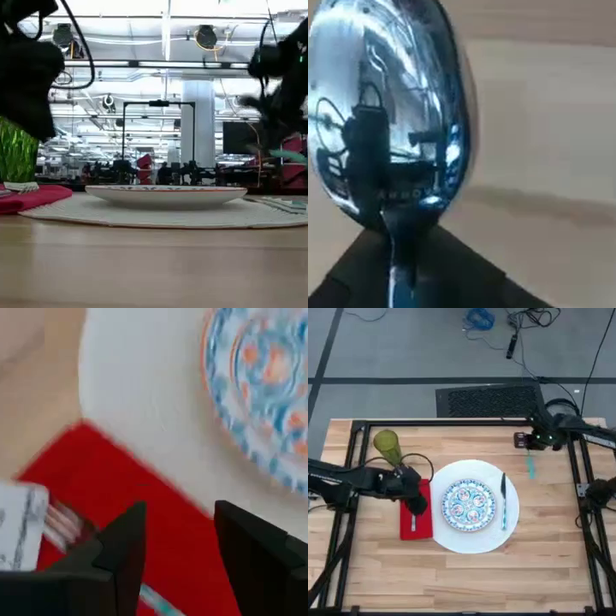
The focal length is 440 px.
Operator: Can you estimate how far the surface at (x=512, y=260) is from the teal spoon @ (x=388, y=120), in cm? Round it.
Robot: 12 centimetres
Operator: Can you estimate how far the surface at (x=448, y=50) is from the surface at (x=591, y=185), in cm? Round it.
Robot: 11 centimetres
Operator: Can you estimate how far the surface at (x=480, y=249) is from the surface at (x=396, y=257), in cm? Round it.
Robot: 10 centimetres
